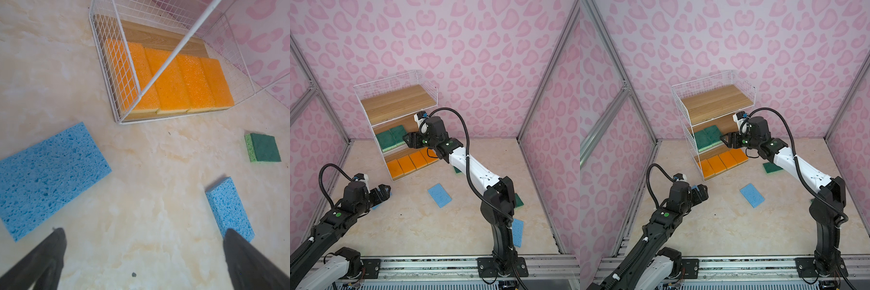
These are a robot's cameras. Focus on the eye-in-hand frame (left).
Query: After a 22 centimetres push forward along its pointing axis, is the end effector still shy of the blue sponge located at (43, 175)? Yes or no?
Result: No
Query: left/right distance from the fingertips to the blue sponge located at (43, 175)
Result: 112 millimetres left, approximately.
